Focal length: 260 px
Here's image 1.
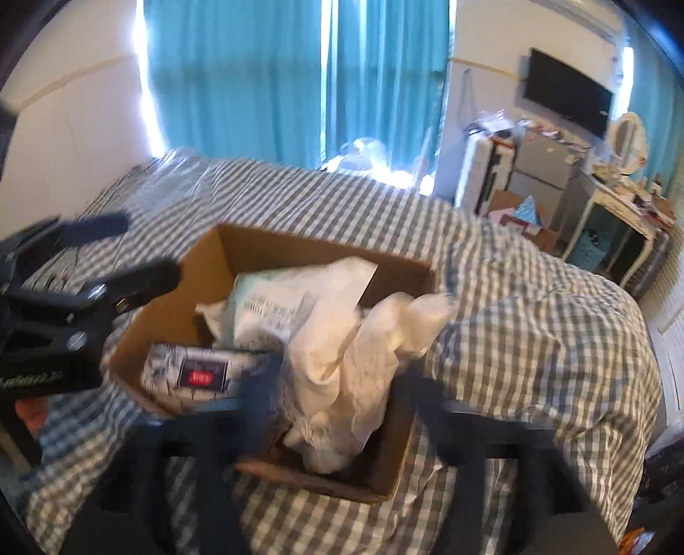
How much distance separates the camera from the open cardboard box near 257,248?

10.1 inches.

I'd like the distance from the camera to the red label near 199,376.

6.4 inches.

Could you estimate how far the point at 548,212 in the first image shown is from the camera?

51.6 inches.

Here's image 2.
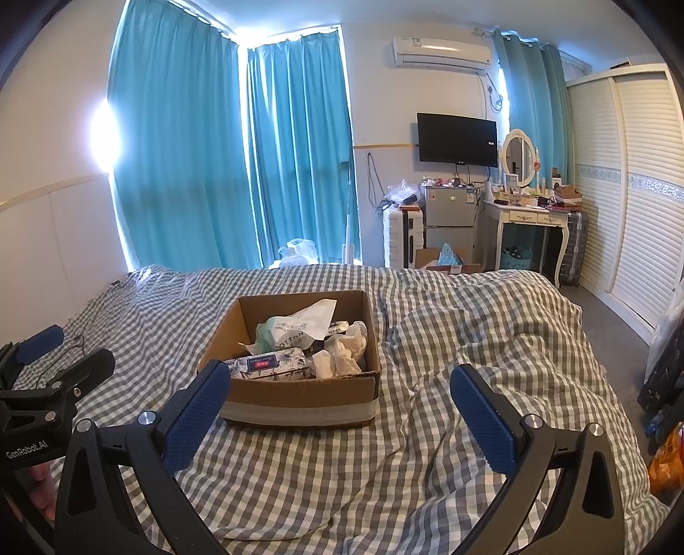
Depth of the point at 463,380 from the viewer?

3.7 inches.

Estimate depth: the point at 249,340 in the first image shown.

7.1 inches.

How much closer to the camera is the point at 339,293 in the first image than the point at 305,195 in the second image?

83.0 inches.

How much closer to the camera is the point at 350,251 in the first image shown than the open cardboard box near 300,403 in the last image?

2.1 inches.

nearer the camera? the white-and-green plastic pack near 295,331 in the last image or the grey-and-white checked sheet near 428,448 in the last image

The grey-and-white checked sheet.

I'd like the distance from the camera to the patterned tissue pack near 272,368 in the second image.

12.1 inches.

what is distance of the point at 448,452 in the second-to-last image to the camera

2.6 inches.

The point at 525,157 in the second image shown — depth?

67.2 inches.

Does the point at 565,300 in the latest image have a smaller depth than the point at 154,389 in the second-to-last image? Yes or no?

No.

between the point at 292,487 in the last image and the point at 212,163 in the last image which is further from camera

The point at 212,163 in the last image.

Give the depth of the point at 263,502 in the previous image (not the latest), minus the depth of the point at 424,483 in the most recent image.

-2.3 inches.

